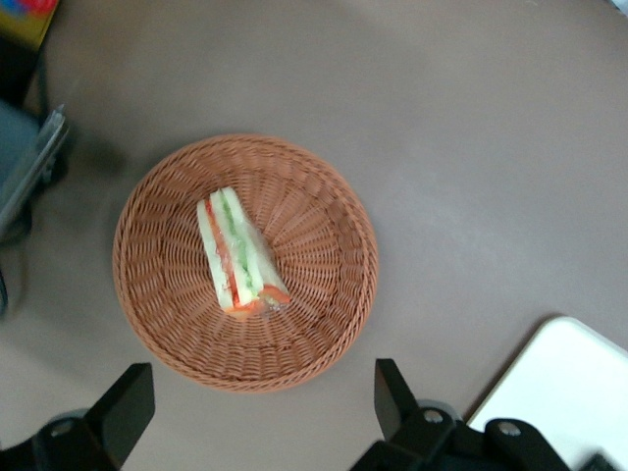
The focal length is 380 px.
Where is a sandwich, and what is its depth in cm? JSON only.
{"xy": [238, 253], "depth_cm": 38.1}
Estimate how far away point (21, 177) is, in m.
0.381
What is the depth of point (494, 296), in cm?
48.6
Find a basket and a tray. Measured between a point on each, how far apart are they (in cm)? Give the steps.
Basket: at (325, 325), depth: about 47.4 cm
Tray: at (568, 384), depth: about 50.1 cm
Gap in the image plane: about 33.4 cm
Depth gap = 50.1 - 47.4 = 2.7 cm
Total distance = sqrt(gap in the image plane^2 + depth gap^2) = sqrt(33.4^2 + 2.7^2) = 33.5 cm
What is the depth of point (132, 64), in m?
0.440
